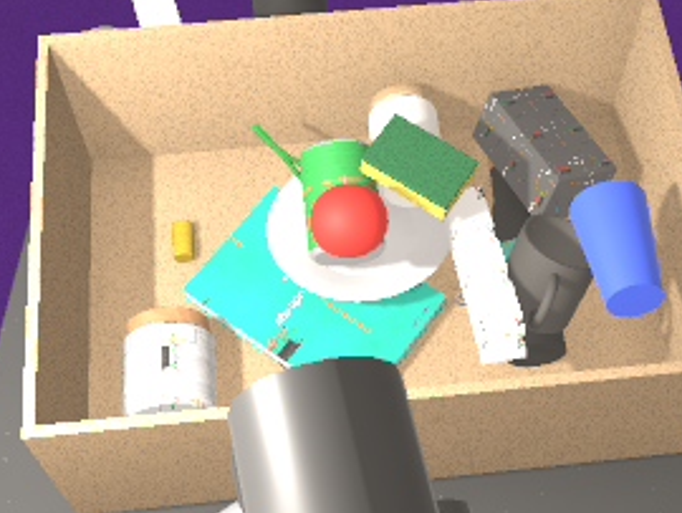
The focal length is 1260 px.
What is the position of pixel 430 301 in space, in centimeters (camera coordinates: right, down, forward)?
(9.1, 4.6, 128.3)

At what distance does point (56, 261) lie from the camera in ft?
3.820

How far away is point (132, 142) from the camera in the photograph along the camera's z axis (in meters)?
1.367

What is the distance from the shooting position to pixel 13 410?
1267 millimetres

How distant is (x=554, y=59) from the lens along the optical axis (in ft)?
4.254

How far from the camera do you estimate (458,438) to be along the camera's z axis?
1.127 metres

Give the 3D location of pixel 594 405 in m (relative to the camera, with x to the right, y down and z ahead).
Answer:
(0.218, 0.128, 1.085)

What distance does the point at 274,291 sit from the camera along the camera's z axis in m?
1.292

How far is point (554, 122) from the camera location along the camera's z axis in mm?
1285

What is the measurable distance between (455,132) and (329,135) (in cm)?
14.2

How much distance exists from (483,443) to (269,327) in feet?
0.845

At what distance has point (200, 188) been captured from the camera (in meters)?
1.374

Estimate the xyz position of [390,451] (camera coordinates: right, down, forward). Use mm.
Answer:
(28, 108, 708)

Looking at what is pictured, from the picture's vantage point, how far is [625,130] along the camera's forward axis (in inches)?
53.10
